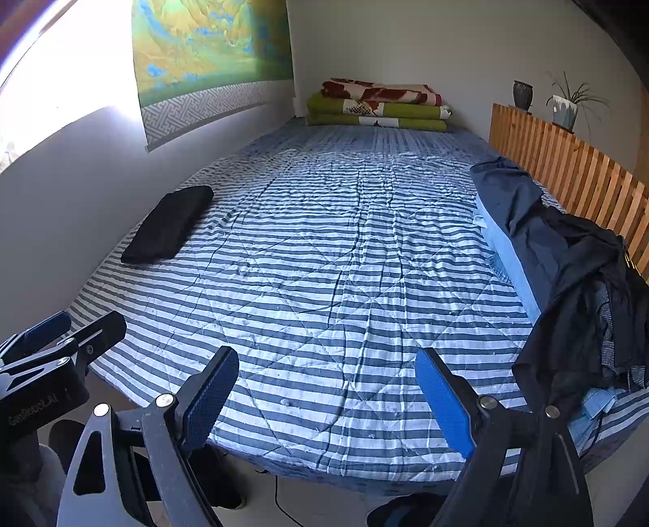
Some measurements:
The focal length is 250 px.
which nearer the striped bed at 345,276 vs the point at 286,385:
the point at 286,385
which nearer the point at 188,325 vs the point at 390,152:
the point at 188,325
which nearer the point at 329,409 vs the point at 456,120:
the point at 329,409
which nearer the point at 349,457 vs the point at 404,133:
the point at 349,457
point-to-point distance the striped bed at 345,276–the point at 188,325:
11.0 in
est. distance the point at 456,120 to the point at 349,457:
78.1 in
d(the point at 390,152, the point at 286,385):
35.2 in
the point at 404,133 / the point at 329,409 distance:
51.5 in
